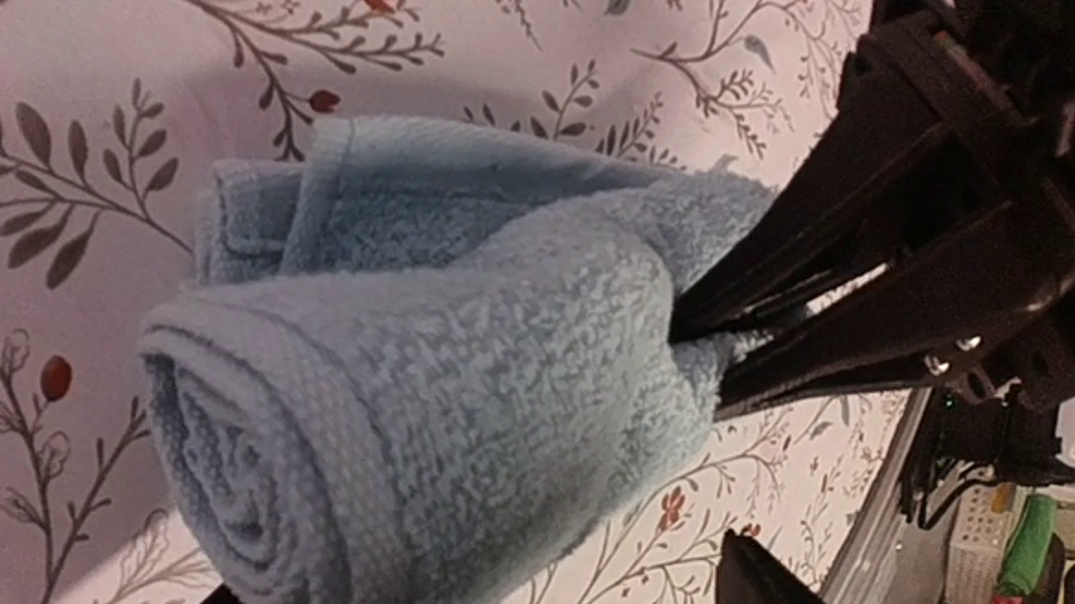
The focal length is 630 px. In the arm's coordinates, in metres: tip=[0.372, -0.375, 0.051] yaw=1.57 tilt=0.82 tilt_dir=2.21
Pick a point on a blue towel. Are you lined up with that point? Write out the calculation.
Blue towel: at (419, 379)
Where the gripper would land if lowered straight down: (373, 489)
Offset right in the image ≈ -0.022 m (as if seen from straight overhead; perspective puts the point's pixel right of the landing spot)
Offset up in the image ≈ 0.038 m
Image right, in the arm's axes = (cos(yaw), sin(yaw)) = (cos(1.57), sin(1.57)) = (0.001, 1.000)
Image up, in the arm's axes = (-sin(yaw), cos(yaw)) = (-1.000, 0.001)
Move = offset right × image right + offset up × image up = -0.022 × (0.001, 1.000) + 0.038 × (-1.000, 0.001) = (-0.038, -0.022) m
New position = tip + move = (0.372, -0.375) + (-0.038, -0.022) = (0.334, -0.397) m
Length of the move = √((-0.038)² + (-0.022)²) = 0.044 m
Lined up (within 0.02 m)? 0.044 ≥ 0.02, so no
